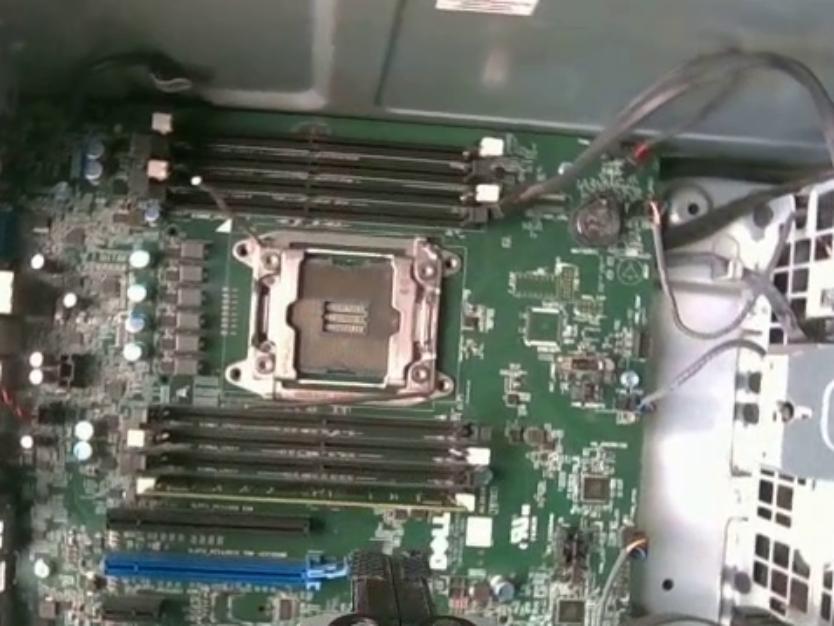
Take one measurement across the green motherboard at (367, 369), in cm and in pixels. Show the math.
True size ~ 28.4 cm
Endpoints: (29, 405), (647, 341)
Size in the image = sqrt((647 - 29)**2 + (405 - 341)**2) = 621 px
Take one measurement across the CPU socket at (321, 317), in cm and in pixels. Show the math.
True size ~ 8.4 cm
Endpoints: (250, 314), (437, 322)
Size in the image = sqrt((437 - 250)**2 + (322 - 314)**2) = 187 px
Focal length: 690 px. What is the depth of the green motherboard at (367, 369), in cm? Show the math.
Distance from the camera = focal length * true size / size in the image = 690 * 28.4 / 621 = 31.6 cm
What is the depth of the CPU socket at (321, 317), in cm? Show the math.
Distance from the camera = focal length * true size / size in the image = 690 * 8.4 / 187 = 31.0 cm
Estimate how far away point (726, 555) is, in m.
0.34
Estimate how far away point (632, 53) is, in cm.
23.7
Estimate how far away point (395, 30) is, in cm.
23.3
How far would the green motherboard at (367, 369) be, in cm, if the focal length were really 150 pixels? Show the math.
Distance from the camera = focal length * true size / size in the image = 150 * 28.4 / 621 = 6.9 cm
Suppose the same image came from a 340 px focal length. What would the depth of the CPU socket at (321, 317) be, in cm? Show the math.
Distance from the camera = focal length * true size / size in the image = 340 * 8.4 / 187 = 15.3 cm
